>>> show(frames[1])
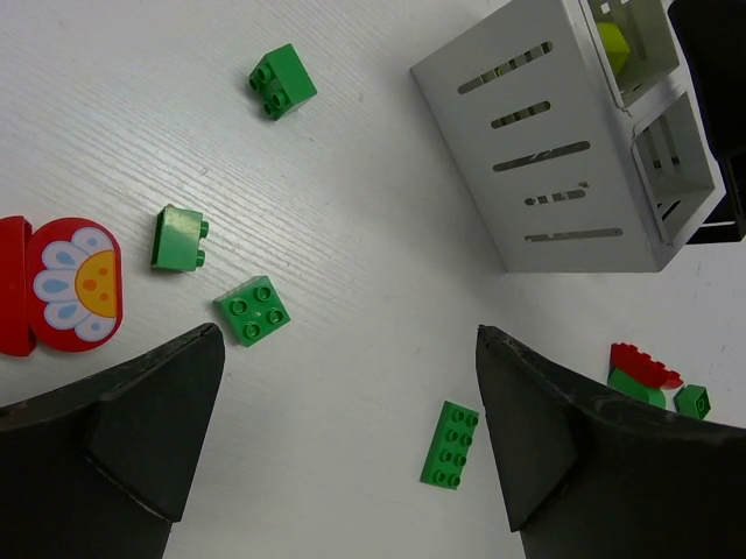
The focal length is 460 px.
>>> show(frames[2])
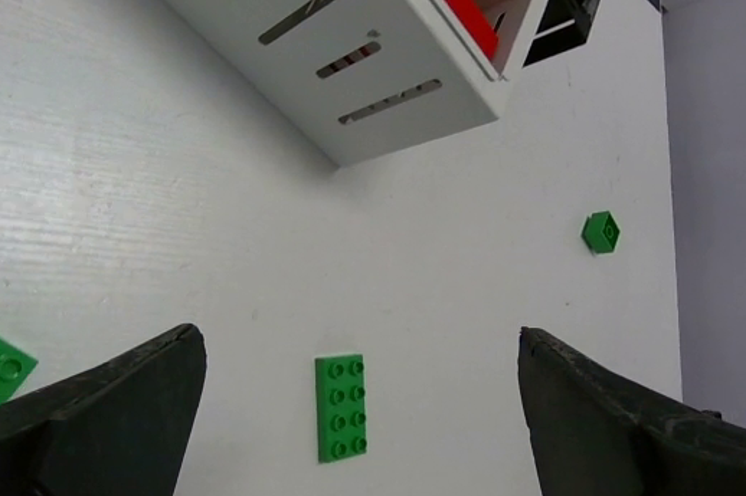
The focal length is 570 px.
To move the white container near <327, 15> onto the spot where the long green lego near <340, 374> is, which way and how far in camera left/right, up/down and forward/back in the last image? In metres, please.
right by 0.000 m / down by 0.183 m / forward by 0.085 m
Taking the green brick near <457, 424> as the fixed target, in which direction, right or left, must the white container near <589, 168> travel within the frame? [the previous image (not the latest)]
left
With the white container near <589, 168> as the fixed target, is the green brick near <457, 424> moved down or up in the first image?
up
